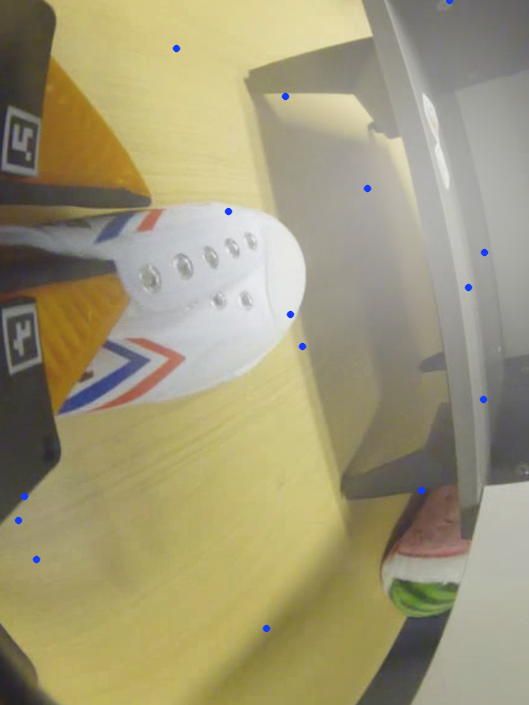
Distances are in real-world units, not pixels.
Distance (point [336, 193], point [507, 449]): 28.8 centimetres
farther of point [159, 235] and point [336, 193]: Point [336, 193]
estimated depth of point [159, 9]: 17.3 centimetres
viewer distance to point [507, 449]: 27.2 centimetres
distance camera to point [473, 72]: 27.9 centimetres
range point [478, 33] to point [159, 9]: 28.8 centimetres
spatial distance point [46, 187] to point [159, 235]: 6.4 centimetres
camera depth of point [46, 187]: 7.9 centimetres
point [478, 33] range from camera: 19.7 centimetres
